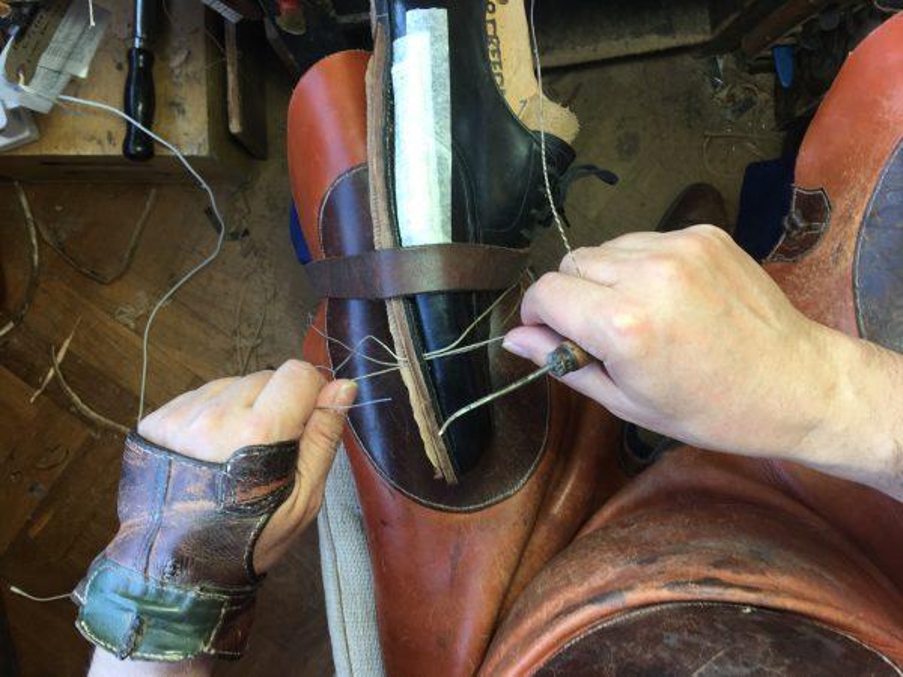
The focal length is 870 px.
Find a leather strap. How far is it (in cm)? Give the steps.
Location: (419, 270)
Edges: (310, 279), (527, 264)
Size in pixels = √((527 - 310)² + (279 - 264)²) = 218 px
Actual size ≈ 9.5 cm
Distance = focal length × actual size / size in pixels = 870 × 9.5 / 218 = 37.9 cm
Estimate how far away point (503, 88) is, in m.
0.42
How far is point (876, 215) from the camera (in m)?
0.36
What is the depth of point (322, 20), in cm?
48.6
